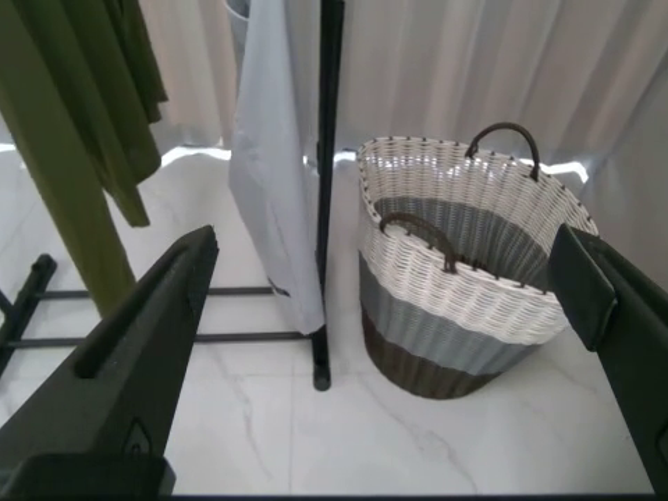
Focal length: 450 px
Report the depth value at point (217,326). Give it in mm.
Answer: 1110
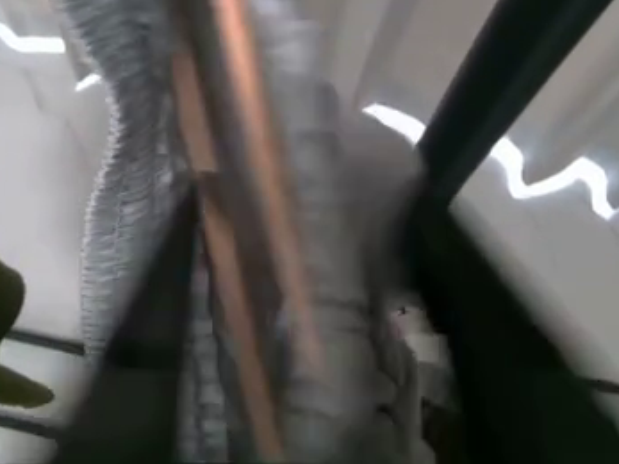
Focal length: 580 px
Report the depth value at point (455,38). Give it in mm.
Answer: 1023
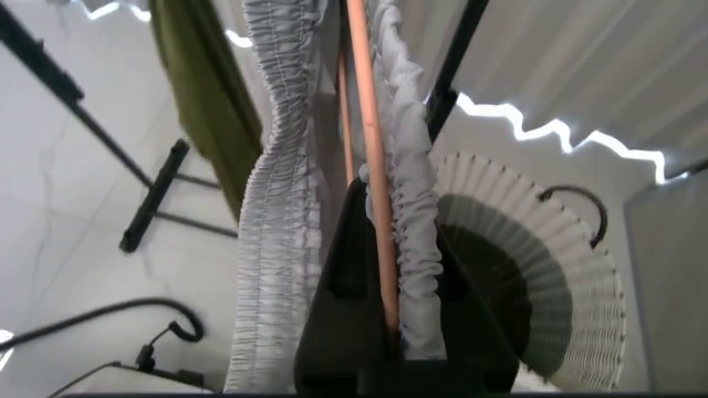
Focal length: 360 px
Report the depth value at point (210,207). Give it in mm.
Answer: 1158
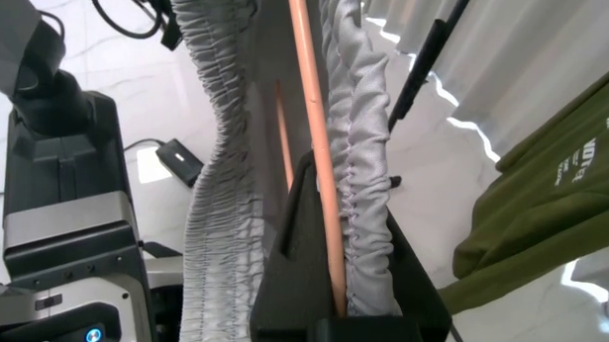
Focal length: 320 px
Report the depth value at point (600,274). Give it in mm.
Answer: 1130
